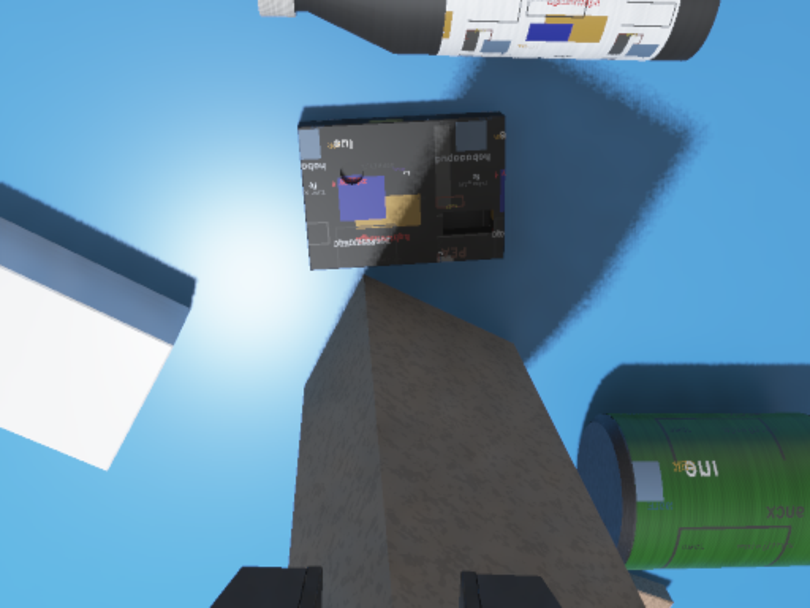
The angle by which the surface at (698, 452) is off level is 62 deg.
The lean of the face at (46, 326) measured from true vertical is 90 deg.
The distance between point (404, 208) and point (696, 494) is 18.1 cm.
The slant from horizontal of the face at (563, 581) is 90 deg.
